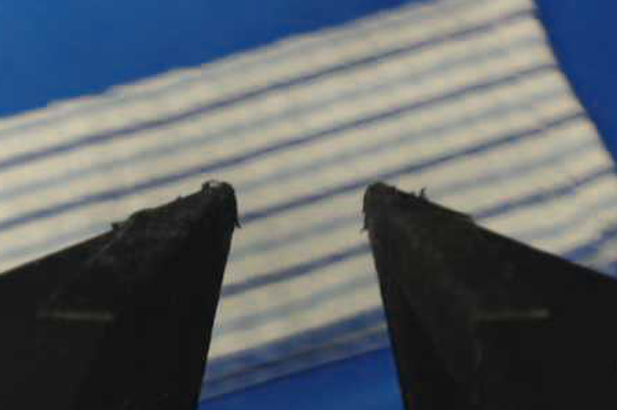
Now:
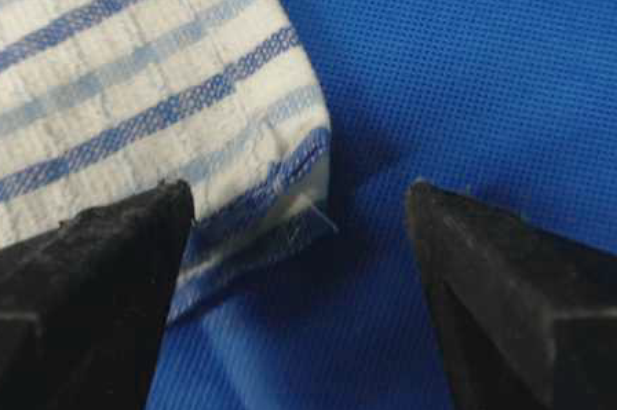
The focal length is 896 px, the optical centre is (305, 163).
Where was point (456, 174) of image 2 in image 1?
out of view
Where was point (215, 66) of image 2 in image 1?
[563, 179]
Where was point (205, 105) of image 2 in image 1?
[557, 197]
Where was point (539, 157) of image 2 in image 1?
out of view
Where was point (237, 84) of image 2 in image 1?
[575, 189]
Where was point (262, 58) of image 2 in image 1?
[589, 178]
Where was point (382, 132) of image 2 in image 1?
out of view
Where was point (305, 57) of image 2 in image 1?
[614, 181]
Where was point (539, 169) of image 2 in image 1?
out of view
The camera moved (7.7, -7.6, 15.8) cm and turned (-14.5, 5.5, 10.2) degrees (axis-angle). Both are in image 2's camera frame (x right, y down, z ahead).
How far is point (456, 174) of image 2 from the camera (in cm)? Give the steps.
In image 1: out of view, so can't triangulate
Depth by eye ~ 18.1 cm
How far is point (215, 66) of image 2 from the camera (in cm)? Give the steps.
In image 1: (563, 179)
Lens distortion: small
With the camera's turn undone = (563, 179) rotated by (14.5, -5.5, -10.2) degrees = (458, -88)
Parallax in x = 458 - 215 = 243 px
Pixels from centre = 458 - 305 = 153 px
Depth = (focal length * move right - pixels from centre * move ahead) / parallax = (896 * 7.7 - 153 * 15.8) / 243 = (6899.2 - 2417.4) / 243 = 4481.8 / 243 = 18.4 cm
